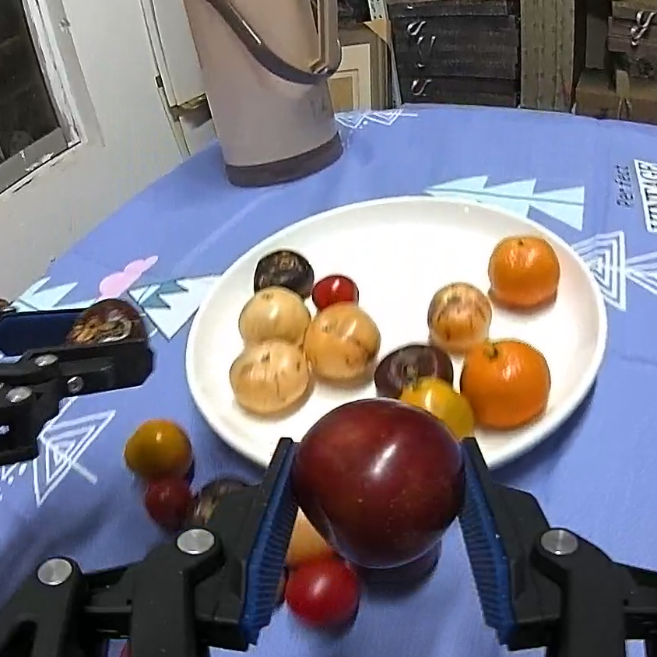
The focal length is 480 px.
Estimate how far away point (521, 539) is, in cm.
8.1
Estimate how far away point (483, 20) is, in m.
1.16
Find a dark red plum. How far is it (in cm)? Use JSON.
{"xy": [379, 491], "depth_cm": 9.9}
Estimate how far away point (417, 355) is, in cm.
25.9
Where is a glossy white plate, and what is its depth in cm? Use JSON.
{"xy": [585, 320], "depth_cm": 26.4}
